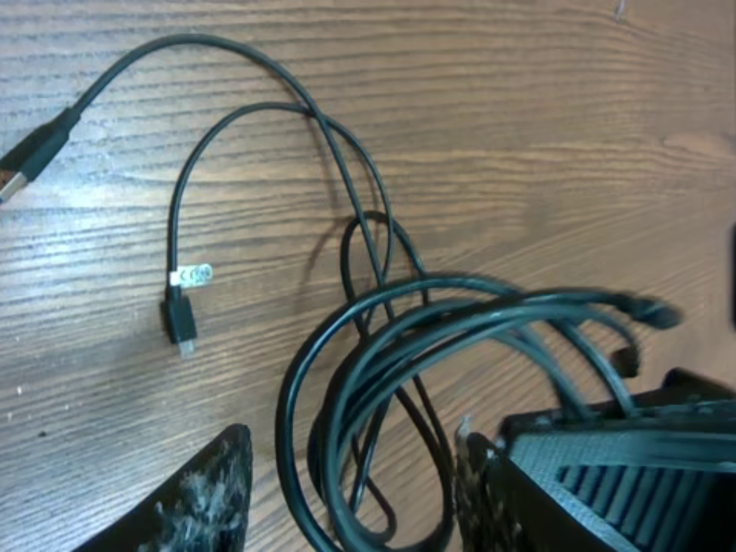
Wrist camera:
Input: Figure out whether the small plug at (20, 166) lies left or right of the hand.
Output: left
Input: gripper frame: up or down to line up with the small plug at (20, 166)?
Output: up
